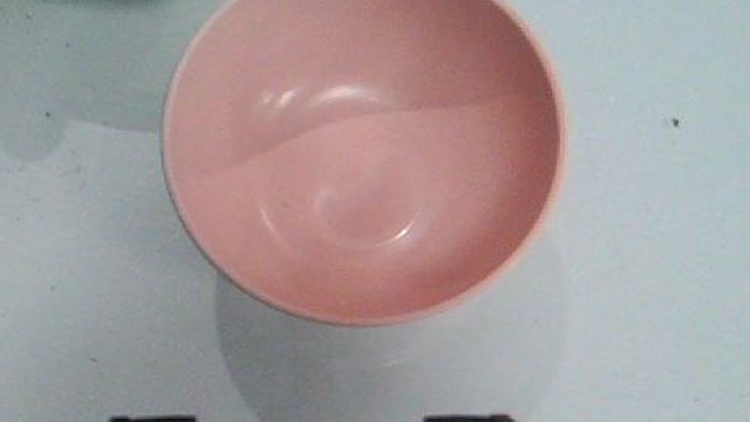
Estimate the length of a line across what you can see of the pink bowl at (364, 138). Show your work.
Real size ≈ 13.4 cm
Edges: (163, 137), (560, 137)
Size in pixels = 560 − 163 = 397 px
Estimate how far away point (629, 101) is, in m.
0.327
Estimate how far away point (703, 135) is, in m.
0.321
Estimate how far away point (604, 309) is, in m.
0.306
